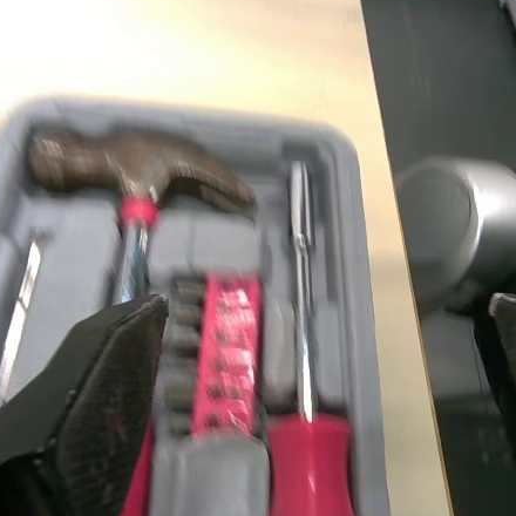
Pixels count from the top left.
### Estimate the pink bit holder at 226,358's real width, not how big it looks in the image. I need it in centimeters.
1.7

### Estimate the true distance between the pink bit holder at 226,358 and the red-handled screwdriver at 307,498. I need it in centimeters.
4.2

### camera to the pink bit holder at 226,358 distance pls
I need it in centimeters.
12.9

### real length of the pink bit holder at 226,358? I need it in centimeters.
4.4

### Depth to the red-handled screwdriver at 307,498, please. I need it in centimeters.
11.1

